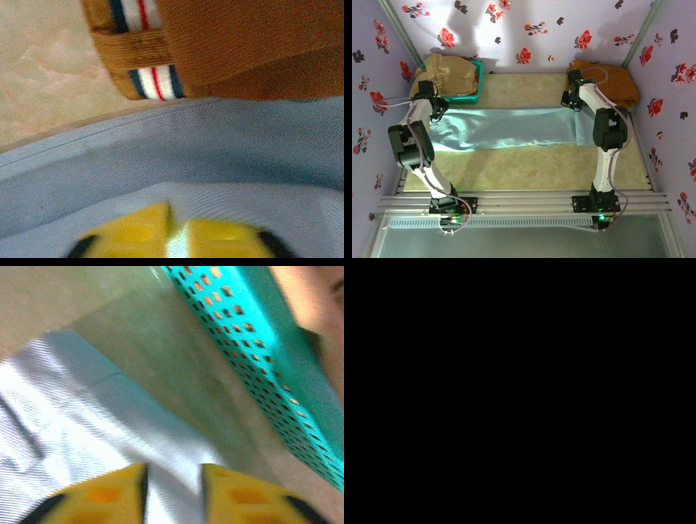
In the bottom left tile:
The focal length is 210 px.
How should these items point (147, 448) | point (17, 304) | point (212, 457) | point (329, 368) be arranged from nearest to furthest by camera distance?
point (329, 368), point (17, 304), point (147, 448), point (212, 457)

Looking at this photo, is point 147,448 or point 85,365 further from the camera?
point 147,448

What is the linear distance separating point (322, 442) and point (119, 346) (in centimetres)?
15.0

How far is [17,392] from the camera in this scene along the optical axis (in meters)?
0.137

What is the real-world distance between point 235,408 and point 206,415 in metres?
0.030

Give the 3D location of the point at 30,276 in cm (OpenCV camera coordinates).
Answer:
(-9.1, -7.6, 13.4)

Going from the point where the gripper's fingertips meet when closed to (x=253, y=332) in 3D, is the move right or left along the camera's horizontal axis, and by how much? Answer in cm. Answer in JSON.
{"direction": "right", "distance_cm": 4.0}

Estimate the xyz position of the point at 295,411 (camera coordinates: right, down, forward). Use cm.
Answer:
(7.6, 1.0, 12.9)

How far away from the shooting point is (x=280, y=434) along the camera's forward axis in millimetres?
201

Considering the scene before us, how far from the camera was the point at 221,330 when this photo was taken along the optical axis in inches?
5.52

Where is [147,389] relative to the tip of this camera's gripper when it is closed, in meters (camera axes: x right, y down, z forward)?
(-0.020, -0.034, 0.073)

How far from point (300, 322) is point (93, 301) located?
0.430 ft

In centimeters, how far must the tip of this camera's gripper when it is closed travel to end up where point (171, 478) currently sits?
9.1

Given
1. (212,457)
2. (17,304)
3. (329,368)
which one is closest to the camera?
(329,368)

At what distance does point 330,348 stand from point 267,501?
0.200 feet

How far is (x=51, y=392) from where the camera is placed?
14.4 cm

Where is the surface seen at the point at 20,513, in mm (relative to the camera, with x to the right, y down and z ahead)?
(-106, 83, 146)

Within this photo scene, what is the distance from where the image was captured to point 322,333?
0.249ft

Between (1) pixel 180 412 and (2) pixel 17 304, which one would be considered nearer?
(2) pixel 17 304

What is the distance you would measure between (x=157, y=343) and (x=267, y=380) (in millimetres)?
86

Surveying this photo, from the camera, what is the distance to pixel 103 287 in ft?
0.490

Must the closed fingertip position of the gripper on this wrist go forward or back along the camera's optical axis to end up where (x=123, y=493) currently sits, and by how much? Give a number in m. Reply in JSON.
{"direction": "back", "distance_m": 0.030}

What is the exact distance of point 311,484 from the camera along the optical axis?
24.6 centimetres

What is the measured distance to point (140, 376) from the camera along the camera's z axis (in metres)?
0.165

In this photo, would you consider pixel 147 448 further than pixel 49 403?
Yes

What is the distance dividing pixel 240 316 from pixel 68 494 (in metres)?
0.104

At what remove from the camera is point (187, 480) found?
0.601ft
